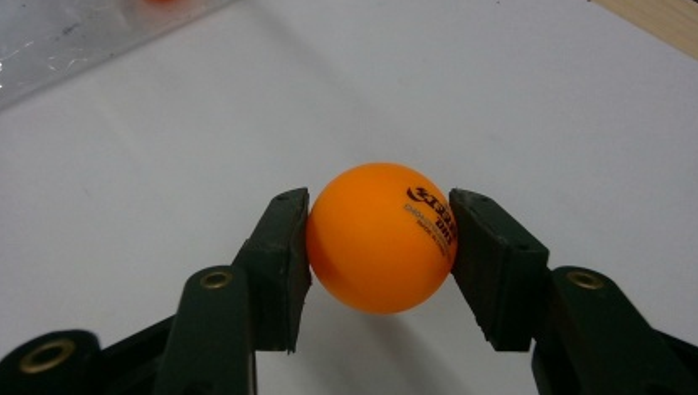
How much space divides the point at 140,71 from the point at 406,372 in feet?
0.639

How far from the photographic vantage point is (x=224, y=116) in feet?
0.594

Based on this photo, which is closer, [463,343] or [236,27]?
[463,343]

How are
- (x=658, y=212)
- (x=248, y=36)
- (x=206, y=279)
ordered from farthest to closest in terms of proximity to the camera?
(x=248, y=36) > (x=658, y=212) > (x=206, y=279)

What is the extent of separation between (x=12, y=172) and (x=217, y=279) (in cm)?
16.1

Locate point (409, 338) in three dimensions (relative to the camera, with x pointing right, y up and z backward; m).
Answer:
(0.023, -0.053, -0.137)

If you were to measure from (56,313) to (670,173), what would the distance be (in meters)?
0.273

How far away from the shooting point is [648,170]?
0.175m

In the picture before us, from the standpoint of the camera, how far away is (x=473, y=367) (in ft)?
0.439

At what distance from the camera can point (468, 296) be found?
0.280ft

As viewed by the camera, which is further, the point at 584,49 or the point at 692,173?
the point at 584,49

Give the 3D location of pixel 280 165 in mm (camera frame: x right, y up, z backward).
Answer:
(-32, 15, -169)

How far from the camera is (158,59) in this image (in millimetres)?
197

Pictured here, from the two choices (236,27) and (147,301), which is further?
(236,27)

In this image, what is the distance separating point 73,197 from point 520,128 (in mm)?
211

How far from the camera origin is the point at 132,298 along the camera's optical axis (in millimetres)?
141

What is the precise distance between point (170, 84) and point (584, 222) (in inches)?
8.31

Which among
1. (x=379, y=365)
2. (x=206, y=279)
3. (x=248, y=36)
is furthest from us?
(x=248, y=36)

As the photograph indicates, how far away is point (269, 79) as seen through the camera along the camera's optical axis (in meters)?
0.193

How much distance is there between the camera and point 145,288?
0.468ft

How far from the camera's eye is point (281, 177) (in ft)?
0.546

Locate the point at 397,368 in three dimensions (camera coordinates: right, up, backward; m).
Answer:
(0.018, -0.062, -0.133)

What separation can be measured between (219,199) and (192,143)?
0.034 metres
